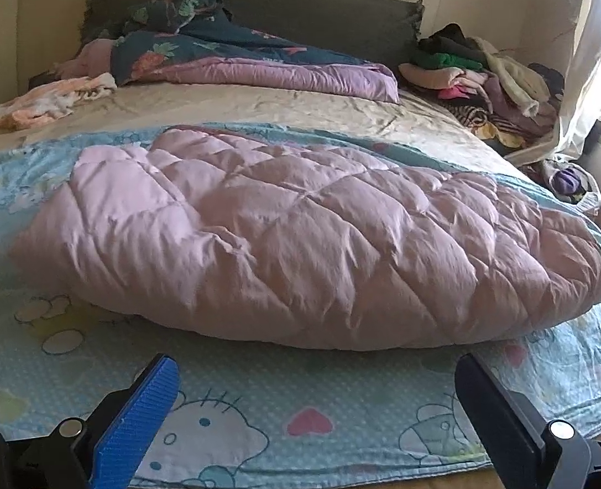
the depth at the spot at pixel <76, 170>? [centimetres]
20.3 centimetres

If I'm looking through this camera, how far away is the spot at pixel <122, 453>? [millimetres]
66 millimetres

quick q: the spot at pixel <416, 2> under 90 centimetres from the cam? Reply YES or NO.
NO

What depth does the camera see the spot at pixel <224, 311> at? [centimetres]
19.6 centimetres

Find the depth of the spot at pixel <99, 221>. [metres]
0.182 metres

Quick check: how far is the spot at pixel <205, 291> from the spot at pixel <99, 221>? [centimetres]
8.0 centimetres

